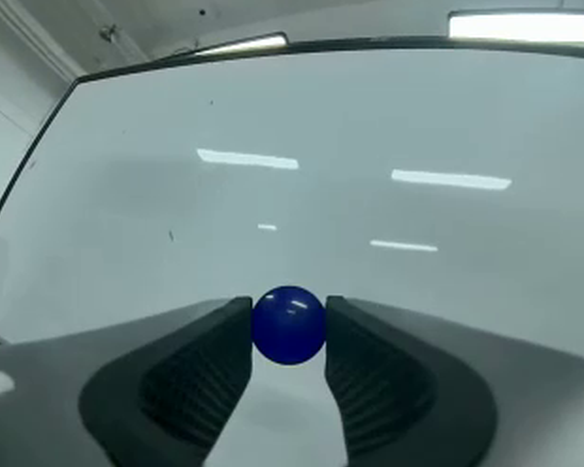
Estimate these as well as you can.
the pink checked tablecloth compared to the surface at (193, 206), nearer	No pink checked tablecloth in view
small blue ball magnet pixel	(291, 324)
